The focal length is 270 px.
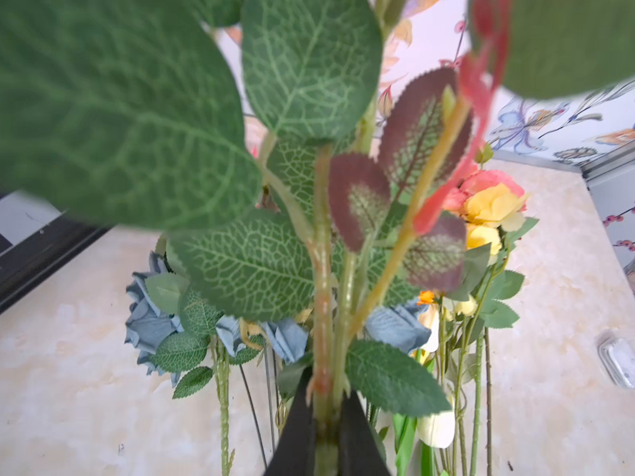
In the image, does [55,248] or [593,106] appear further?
[593,106]

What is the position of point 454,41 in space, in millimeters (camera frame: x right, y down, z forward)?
(168, -226, 315)

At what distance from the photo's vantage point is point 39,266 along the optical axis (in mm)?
232

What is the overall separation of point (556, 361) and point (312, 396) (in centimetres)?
48.0

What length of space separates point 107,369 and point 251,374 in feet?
0.39

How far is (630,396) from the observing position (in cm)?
40.1

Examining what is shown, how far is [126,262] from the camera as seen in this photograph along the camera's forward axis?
26.5 cm

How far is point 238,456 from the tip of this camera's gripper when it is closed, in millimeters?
210

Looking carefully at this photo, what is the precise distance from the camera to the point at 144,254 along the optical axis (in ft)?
0.89

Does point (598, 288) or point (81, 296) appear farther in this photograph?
point (598, 288)

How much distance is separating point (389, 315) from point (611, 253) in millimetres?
629

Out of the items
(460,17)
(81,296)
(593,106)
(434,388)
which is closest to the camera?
(434,388)

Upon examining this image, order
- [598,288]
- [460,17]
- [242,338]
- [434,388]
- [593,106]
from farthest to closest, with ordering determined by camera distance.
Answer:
[598,288] → [593,106] → [460,17] → [242,338] → [434,388]

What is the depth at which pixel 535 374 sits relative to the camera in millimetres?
362

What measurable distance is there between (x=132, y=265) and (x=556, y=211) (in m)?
0.68

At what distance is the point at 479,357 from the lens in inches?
11.17

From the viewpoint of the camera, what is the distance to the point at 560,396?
14.30 inches

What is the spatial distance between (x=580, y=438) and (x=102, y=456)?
0.55 metres

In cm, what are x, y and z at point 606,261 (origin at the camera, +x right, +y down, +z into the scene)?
(55.3, 4.3, 49.1)

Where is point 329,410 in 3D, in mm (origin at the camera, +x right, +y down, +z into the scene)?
(4, 46, 77)

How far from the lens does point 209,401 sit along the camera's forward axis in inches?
9.82

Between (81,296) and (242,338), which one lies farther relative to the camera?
(81,296)

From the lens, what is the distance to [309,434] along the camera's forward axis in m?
0.07

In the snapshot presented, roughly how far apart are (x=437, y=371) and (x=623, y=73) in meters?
0.30

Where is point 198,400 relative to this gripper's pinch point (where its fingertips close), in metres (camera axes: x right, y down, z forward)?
(-0.110, 0.088, 0.151)

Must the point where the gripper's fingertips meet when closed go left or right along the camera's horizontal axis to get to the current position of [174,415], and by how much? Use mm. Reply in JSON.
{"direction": "left", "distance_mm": 127}

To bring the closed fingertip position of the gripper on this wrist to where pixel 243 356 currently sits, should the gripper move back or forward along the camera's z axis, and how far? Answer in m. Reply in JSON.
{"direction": "forward", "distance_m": 0.135}
